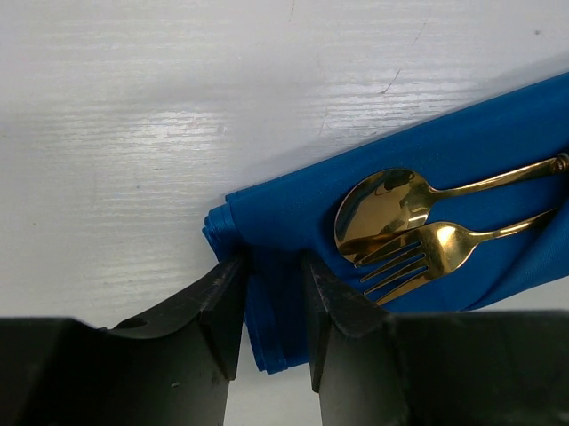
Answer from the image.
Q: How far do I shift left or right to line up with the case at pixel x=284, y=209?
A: 0.5 centimeters to the right
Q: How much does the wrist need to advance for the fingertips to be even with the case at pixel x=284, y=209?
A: 0.7 centimeters
